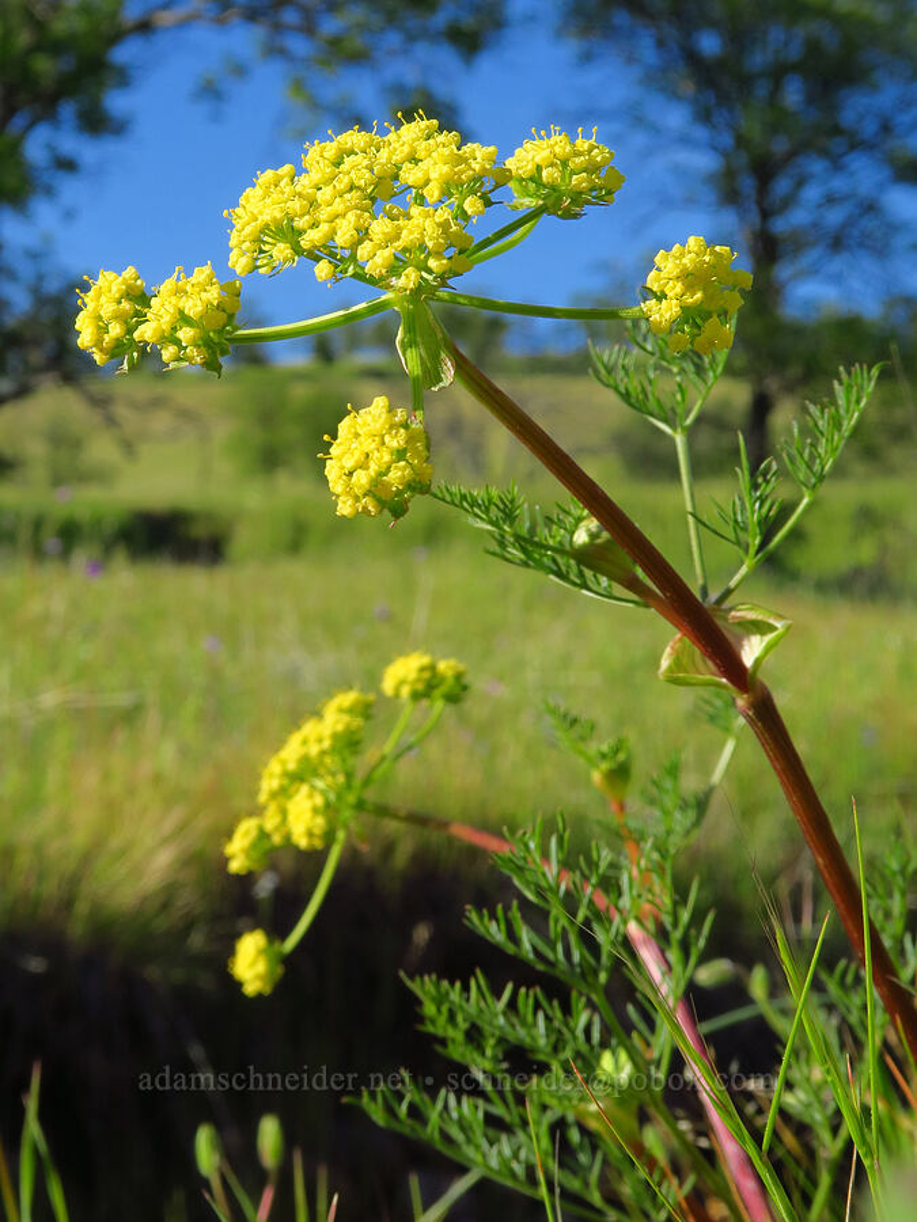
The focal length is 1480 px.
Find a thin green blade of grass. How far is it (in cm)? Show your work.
Position in the image: (870, 1006)
Endpoints: (853, 803), (874, 1202)
Size in the image = √((874 - 853)² + (1202 - 803)²) = 400 px
True size ≈ 4.0 cm
Distance = focal length × true size / size in the image = 1480 × 4.0 / 400 = 14.8 cm
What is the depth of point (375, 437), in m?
0.144
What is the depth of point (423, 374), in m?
0.146
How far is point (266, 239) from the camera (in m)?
0.155
